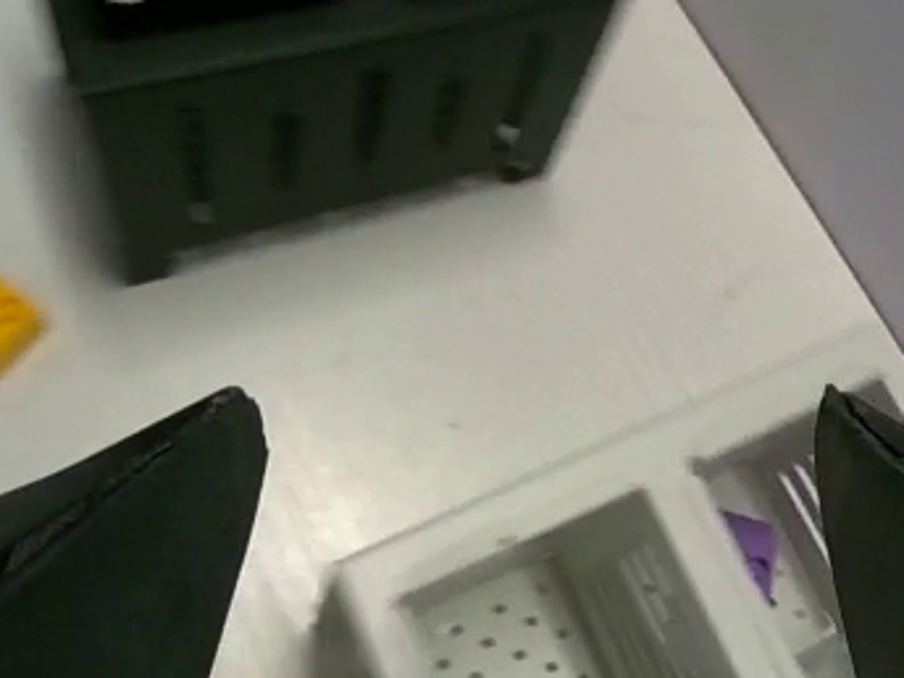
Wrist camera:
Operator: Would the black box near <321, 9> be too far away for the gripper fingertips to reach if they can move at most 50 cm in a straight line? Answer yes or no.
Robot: no
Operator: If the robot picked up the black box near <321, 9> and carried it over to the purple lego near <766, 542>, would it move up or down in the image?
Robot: down
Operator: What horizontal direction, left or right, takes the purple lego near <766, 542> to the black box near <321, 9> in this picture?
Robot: left
